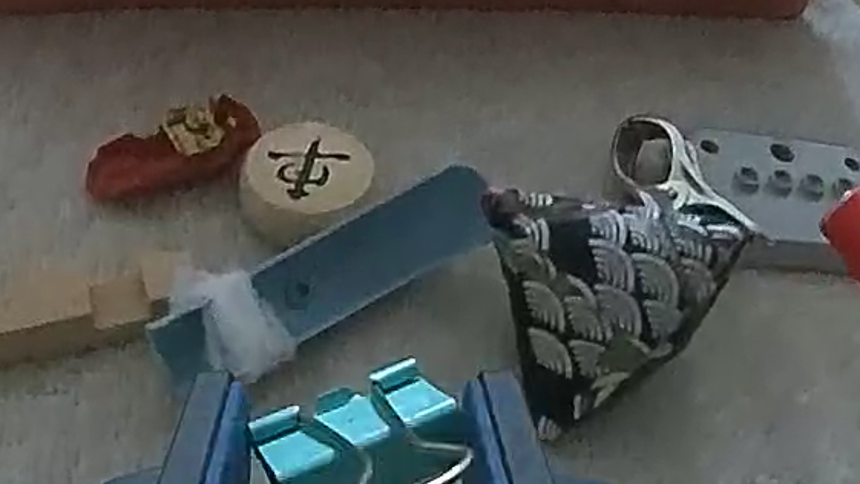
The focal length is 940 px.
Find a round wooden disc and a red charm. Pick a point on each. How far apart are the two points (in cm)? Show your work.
Round wooden disc: pixel (307, 178), depth ≈ 20.7 cm
Red charm: pixel (169, 147), depth ≈ 21.3 cm
Gap across the image ≈ 3.3 cm
Depth gap = 21.3 − 20.7 = 0.6 cm
Distance = √(gap across the image² + depth gap²) = √(3.3² + 0.6²) = 3.4 cm
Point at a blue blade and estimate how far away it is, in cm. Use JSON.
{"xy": [371, 255], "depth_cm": 19.5}
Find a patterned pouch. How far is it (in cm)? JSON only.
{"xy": [606, 300], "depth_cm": 16.9}
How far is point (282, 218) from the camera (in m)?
0.202
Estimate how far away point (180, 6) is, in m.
0.260
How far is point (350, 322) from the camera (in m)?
0.196
